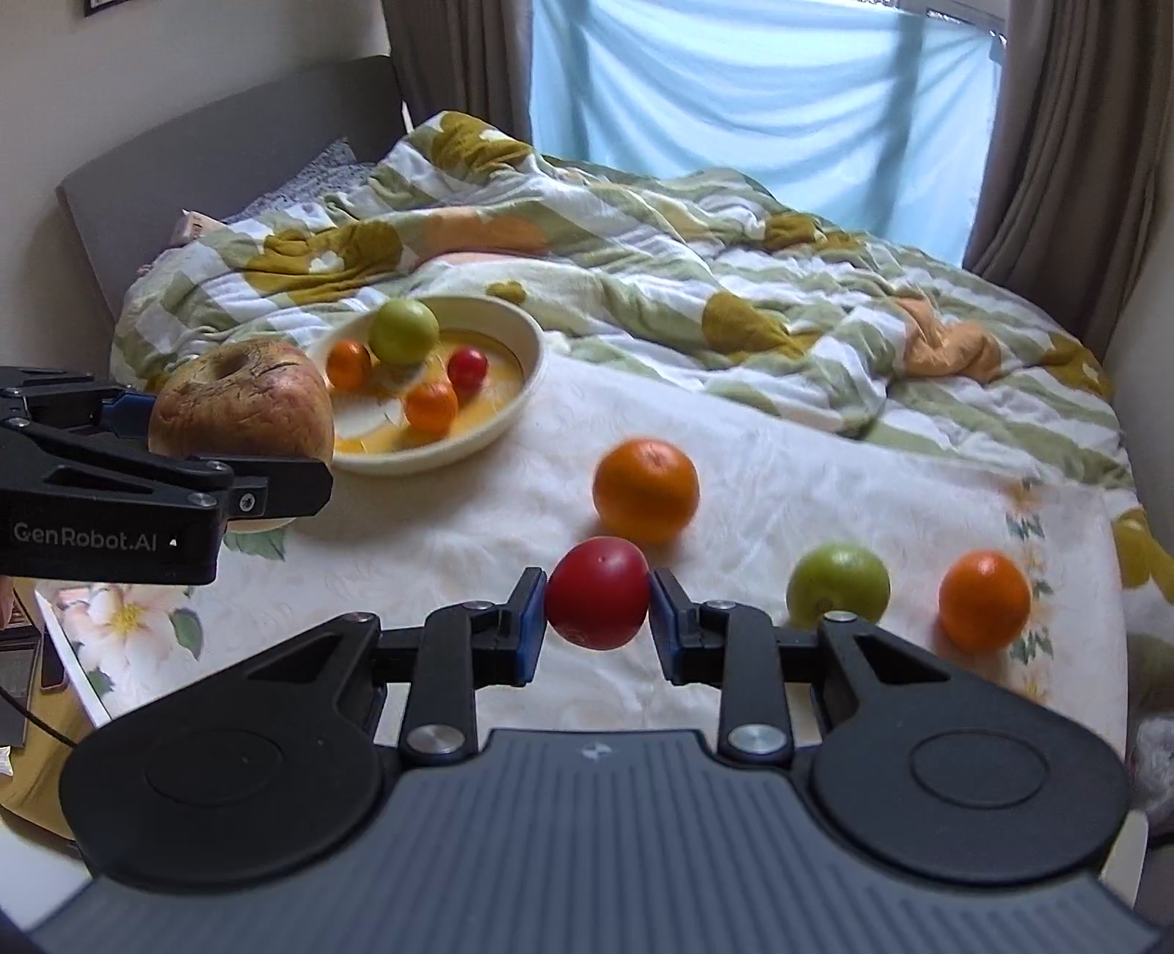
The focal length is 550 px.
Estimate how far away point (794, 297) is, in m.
0.846
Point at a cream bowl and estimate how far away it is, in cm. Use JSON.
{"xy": [514, 323], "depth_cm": 40.7}
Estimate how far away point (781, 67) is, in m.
1.081
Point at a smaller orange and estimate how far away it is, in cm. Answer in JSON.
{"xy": [985, 600], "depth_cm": 21.9}
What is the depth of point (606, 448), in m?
0.348
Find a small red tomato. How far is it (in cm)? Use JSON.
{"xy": [599, 602], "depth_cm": 12.5}
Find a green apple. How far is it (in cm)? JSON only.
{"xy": [839, 584], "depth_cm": 22.7}
